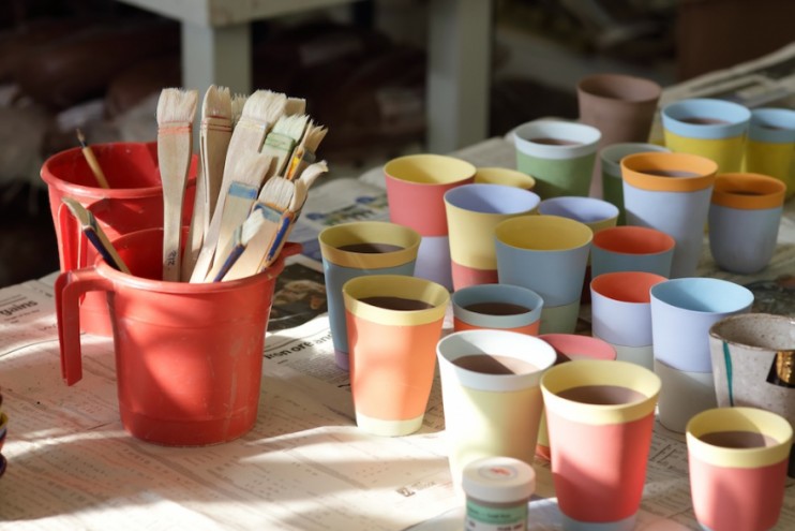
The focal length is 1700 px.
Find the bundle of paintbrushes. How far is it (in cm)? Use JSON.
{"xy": [233, 180], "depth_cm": 116.2}
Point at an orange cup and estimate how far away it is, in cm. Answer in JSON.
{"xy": [393, 348], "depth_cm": 114.7}
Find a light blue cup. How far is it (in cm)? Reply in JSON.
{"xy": [689, 342], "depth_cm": 115.8}
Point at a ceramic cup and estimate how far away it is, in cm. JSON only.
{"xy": [491, 394], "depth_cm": 107.0}
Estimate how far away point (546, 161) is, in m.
1.444
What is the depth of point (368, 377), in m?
1.164
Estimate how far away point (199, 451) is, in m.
1.158
